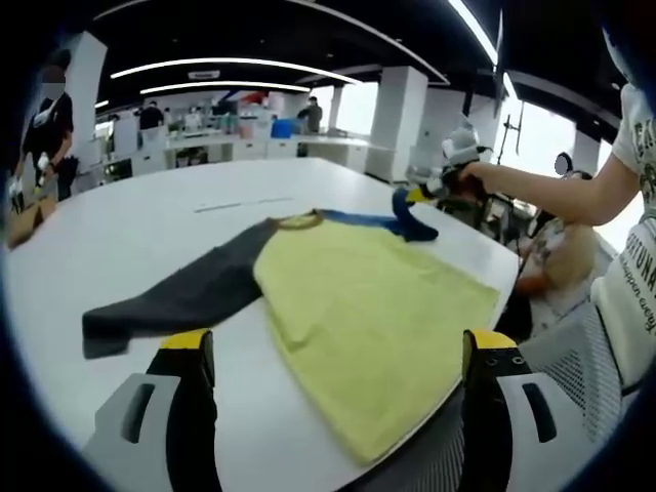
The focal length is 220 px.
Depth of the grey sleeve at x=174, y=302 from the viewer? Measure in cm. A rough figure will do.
about 21 cm
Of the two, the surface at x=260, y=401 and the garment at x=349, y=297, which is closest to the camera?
the surface at x=260, y=401
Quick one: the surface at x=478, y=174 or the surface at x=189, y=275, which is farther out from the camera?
the surface at x=478, y=174
